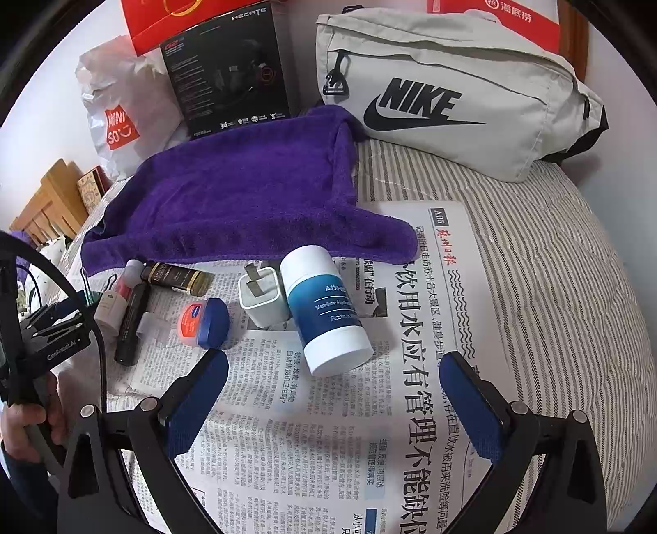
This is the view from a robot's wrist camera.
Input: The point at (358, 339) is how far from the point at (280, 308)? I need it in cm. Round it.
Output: Around 6 cm
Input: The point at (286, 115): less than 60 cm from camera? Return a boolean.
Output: True
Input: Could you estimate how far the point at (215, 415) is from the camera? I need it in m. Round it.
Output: Around 0.13 m
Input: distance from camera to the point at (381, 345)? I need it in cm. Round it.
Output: Around 15 cm
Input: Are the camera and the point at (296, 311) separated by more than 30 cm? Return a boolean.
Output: False
